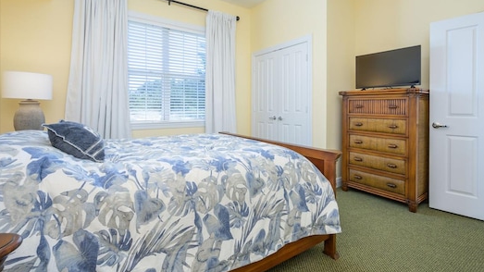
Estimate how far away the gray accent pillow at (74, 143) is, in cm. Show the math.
Edge pixels: (43, 125), (104, 140)
Actual size ≈ 33.1 cm
Size in pixels = √((104 − 43)² + (140 − 125)²) = 63 px
Focal length ≈ 240 px
Depth = focal length × actual size ÷ size in pixels = 240 × 33.1 ÷ 63 = 126.1 cm
